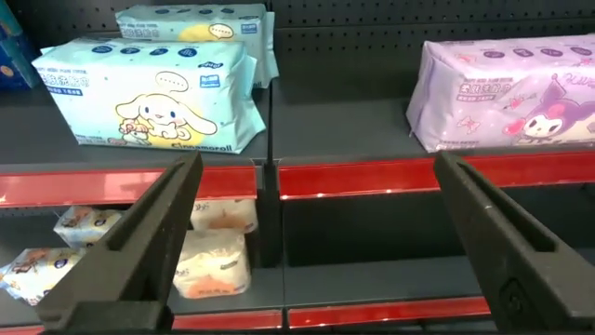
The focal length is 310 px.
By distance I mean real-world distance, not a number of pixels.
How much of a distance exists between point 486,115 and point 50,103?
1.892 ft

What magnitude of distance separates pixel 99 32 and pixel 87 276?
58.9 centimetres

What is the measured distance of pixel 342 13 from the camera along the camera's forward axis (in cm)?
52.4

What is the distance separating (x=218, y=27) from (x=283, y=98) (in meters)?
0.128

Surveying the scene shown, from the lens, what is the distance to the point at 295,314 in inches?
25.28

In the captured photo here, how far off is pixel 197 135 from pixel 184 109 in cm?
3.2

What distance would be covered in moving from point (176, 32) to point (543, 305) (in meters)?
0.464

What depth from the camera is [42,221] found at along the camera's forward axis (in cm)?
81.6

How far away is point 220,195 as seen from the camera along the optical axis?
13.69 inches

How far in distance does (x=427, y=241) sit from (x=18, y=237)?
1034mm

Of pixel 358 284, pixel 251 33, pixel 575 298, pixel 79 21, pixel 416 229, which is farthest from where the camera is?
pixel 416 229

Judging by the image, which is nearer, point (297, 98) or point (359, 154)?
point (359, 154)

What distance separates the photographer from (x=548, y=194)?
845 mm

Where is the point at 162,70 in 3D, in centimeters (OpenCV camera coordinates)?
(-13.0, -9.9, 29.8)

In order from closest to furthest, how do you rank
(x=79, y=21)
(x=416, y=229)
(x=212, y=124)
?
(x=212, y=124) → (x=79, y=21) → (x=416, y=229)

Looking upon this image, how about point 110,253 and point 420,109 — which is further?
point 420,109

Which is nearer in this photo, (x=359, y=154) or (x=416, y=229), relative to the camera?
(x=359, y=154)

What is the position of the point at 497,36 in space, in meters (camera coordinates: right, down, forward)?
(0.373, -0.249, 0.561)

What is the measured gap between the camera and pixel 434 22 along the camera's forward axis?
0.546 metres

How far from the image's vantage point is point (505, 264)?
85mm

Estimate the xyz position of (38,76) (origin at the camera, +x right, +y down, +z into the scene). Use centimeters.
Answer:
(-42.0, -15.5, 49.8)

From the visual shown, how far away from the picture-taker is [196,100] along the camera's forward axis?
0.997ft

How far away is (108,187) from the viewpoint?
1.132ft
